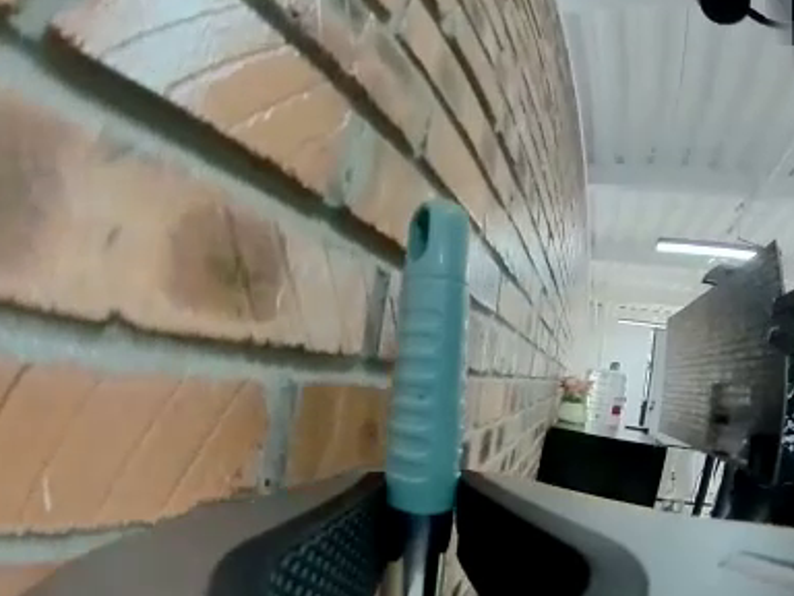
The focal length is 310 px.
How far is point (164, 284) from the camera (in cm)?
7.8
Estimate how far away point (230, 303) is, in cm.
9.7
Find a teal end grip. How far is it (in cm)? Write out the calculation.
Location: (426, 348)
Endpoints: (395, 357), (465, 360)
Size in the image = sqrt((465 - 395)**2 + (360 - 357)**2) = 70 px
Real size ~ 2.2 cm
Depth = focal length * real size / size in the image = 310 * 2.2 / 70 = 9.7 cm
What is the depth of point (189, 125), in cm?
7.5
